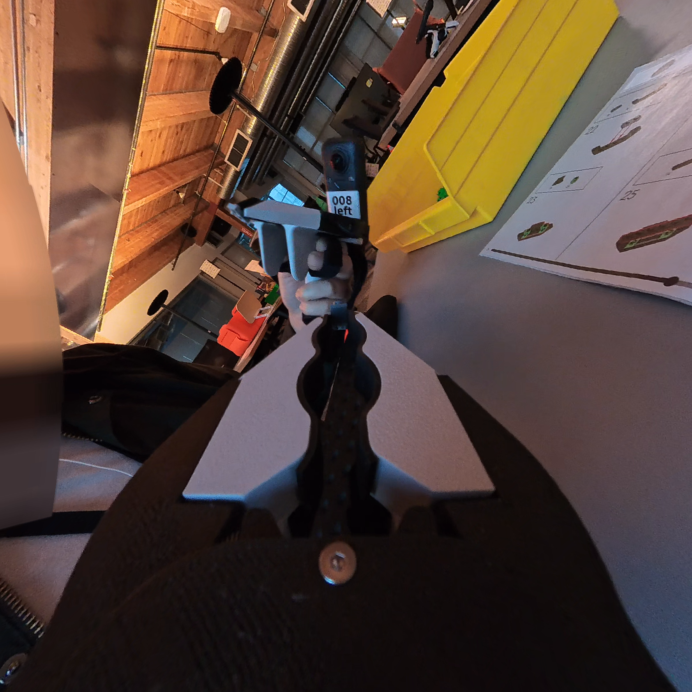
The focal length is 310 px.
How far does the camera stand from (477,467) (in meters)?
0.069

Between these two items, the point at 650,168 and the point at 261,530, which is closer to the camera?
the point at 261,530

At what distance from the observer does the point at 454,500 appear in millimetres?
64

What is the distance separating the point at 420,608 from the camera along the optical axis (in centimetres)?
4.6

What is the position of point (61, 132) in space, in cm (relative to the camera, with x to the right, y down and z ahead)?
(-238.5, -179.7, 261.3)

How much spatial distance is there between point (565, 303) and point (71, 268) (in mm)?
4771

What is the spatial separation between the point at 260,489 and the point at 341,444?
0.218 m

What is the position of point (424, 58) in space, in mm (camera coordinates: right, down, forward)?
(537, -1954, 2127)

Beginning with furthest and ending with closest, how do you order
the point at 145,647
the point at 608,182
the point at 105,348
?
the point at 105,348 → the point at 608,182 → the point at 145,647

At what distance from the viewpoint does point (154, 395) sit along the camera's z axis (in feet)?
1.192

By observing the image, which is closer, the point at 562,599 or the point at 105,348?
the point at 562,599

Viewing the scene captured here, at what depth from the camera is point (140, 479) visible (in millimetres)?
67

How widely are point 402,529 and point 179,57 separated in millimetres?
6024

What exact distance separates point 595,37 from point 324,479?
0.506 m

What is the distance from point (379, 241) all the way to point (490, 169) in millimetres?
184

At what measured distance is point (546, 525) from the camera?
59mm

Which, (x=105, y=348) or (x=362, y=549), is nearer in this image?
(x=362, y=549)

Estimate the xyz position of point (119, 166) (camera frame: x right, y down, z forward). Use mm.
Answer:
(-2323, -1844, 3201)

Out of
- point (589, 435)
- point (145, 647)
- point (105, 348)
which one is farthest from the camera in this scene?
point (105, 348)

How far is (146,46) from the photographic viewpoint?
8.273 feet

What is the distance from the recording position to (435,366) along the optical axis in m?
0.260

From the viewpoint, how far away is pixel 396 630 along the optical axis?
0.143ft

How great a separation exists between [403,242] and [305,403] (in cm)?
38.1
